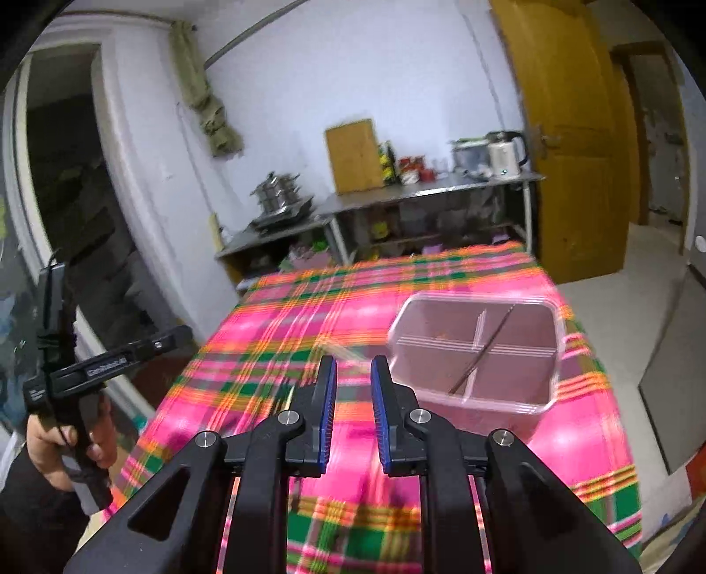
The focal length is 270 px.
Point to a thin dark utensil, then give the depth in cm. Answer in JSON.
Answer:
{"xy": [486, 349], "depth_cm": 20.4}

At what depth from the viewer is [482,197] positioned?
1.372 metres

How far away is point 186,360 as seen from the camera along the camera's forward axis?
5.850ft

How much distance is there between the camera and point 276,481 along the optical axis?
0.171 feet

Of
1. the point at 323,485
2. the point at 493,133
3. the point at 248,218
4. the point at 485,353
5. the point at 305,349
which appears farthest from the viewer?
the point at 248,218

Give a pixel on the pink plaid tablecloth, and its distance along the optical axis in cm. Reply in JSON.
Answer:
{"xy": [287, 336], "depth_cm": 51.2}

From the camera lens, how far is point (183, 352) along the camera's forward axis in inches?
74.97

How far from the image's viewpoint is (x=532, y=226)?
4.106 feet

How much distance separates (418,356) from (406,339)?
1.9cm

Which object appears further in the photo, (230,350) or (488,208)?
(488,208)

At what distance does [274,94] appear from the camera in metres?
1.333

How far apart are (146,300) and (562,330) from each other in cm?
241.5

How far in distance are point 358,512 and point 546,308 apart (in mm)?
264

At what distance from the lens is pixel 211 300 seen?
143.4 centimetres

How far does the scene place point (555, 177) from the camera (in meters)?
1.019

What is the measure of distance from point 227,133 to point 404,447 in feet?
6.375

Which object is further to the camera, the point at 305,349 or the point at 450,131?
the point at 450,131

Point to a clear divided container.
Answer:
[508,404]

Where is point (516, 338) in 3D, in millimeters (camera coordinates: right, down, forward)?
(158, 40, 221)

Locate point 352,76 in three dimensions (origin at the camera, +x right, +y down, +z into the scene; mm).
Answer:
(15, -1310, 1231)
